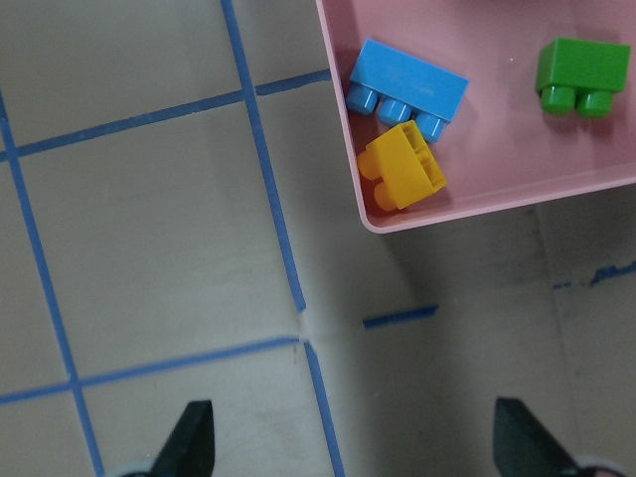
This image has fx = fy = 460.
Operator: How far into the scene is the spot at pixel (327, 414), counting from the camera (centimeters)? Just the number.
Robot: 45.3
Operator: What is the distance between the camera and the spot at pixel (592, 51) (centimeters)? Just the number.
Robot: 38.0
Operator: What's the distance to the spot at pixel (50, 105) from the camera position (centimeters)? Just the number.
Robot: 44.2
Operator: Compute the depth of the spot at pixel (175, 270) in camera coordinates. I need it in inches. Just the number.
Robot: 17.7
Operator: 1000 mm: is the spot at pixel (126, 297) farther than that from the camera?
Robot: Nope.
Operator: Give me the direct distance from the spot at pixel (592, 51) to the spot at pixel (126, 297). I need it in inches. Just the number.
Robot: 18.6
